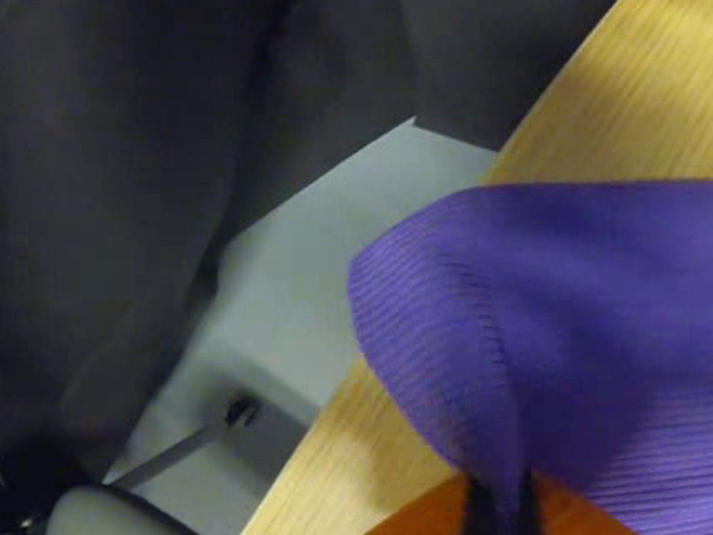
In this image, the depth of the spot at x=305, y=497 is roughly 158 millimeters.
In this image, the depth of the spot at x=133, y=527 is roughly 421 millimeters.
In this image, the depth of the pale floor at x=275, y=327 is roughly 1052 millimeters.
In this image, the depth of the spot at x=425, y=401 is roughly 147 millimeters.
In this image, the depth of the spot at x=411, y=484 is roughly 150 millimeters.
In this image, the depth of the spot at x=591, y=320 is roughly 142 millimeters.
